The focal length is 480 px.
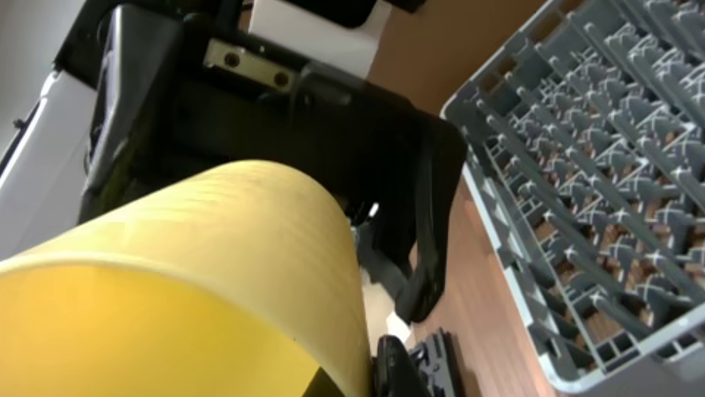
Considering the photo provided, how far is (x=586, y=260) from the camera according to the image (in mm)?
479

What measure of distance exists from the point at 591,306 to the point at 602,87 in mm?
283

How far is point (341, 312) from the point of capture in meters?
0.089

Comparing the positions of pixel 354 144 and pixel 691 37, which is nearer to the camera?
pixel 354 144

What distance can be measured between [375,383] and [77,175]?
257 millimetres

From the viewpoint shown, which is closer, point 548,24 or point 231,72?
point 231,72

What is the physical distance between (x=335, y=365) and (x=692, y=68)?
1.911 ft

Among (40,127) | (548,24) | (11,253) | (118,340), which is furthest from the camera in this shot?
(548,24)

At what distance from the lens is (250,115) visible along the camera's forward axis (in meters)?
0.189

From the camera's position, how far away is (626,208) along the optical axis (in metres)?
0.475

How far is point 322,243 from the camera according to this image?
0.352 ft

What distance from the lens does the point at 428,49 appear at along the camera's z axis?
823mm

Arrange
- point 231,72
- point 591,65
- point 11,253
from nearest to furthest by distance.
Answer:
point 231,72 < point 11,253 < point 591,65

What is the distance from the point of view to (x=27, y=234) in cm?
29.5

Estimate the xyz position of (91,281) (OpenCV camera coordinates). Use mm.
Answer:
(-61, 19, 113)

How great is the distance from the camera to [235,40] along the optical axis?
6.98 inches

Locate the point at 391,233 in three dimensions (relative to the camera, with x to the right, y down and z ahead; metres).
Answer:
(0.016, 0.014, 0.193)

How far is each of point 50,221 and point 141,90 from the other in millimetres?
204

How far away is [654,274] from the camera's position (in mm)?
427

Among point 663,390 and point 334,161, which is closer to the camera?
point 334,161

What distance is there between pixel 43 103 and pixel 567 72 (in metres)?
0.624

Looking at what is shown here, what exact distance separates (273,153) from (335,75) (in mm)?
40

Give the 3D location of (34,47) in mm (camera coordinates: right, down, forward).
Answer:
(-1687, -801, 2536)
